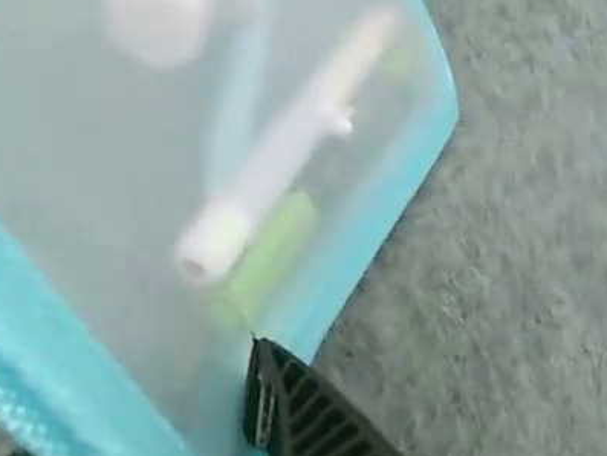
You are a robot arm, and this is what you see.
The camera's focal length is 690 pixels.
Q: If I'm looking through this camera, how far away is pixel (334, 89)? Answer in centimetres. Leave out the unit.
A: 20.4
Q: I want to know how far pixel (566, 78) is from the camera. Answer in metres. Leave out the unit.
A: 0.265
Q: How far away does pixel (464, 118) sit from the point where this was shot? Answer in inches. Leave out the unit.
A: 9.5
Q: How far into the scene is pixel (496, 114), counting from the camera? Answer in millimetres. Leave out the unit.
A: 247
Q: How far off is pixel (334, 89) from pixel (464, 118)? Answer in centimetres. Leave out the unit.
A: 5.9
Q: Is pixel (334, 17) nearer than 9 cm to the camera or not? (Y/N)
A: N
